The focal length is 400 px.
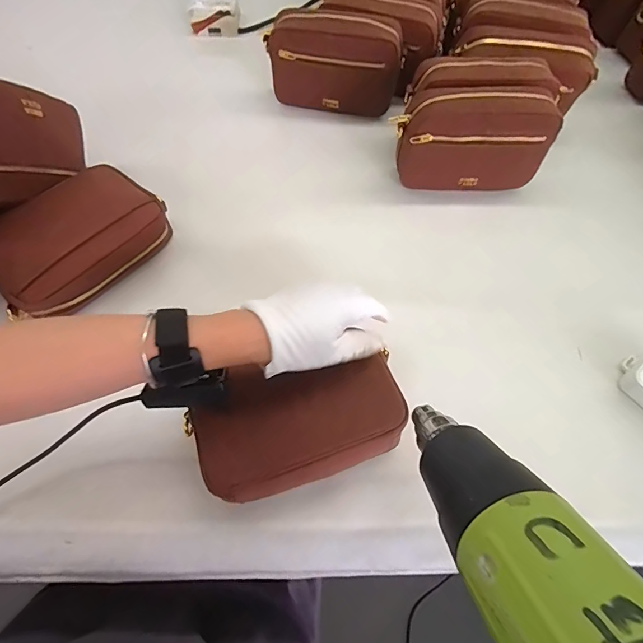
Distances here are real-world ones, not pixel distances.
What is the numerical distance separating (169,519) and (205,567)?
5.5 cm

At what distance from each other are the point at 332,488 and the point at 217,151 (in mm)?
499

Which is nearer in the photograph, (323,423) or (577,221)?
(323,423)

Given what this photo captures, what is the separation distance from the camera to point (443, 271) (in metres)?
0.530

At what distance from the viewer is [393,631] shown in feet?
2.815

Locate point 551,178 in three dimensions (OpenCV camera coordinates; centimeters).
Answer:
(33.6, -20.9, 58.9)

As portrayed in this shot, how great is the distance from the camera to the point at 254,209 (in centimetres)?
55.6

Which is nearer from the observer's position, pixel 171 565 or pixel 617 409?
pixel 171 565

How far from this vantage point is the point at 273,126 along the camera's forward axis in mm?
645

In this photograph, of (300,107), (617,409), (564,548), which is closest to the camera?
(564,548)

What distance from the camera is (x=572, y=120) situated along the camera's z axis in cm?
63.0

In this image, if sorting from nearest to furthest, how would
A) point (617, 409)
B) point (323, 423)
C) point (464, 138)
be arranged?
point (323, 423)
point (617, 409)
point (464, 138)

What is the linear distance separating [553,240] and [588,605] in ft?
1.639

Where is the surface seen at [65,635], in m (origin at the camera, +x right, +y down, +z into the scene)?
(-0.267, 0.327, 0.421)

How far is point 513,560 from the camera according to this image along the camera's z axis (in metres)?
0.183

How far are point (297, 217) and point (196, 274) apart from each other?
0.158 metres

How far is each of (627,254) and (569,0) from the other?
0.396 metres

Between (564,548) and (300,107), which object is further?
(300,107)

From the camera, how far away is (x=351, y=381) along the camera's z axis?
368 mm

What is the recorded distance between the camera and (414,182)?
566 mm

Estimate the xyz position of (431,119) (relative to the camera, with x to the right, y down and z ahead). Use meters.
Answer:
(0.134, -0.247, 0.493)

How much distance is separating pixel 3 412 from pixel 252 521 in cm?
22.4

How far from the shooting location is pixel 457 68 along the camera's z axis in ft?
1.757
